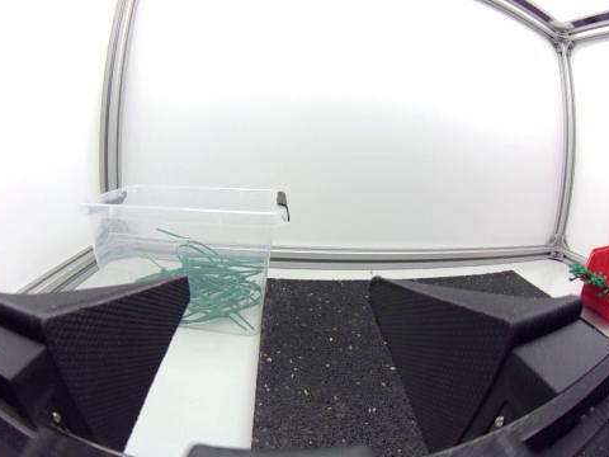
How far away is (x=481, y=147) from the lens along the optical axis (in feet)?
2.057

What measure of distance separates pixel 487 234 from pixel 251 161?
0.662 m

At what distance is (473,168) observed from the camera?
0.640 meters

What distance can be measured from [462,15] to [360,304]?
75.3 cm

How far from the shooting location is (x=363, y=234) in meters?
0.654

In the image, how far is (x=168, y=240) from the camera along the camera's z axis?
313mm

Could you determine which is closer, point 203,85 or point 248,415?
point 248,415

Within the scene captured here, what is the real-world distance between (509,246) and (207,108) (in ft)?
2.946

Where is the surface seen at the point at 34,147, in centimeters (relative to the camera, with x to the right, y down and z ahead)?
(-43.0, -12.1, 29.6)

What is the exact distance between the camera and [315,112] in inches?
22.26

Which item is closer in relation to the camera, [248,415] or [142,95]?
[248,415]

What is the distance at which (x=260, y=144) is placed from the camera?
57.3 centimetres

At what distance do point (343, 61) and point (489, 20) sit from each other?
1.643 ft

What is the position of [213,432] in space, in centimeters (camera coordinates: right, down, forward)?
(-7.7, 19.0, 20.7)

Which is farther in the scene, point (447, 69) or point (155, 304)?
point (447, 69)

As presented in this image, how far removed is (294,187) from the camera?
607 mm

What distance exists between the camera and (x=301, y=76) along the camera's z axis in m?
0.540

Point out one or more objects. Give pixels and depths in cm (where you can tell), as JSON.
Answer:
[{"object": "red box", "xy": [604, 302]}, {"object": "bin", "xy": [183, 197], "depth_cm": 46.4}]
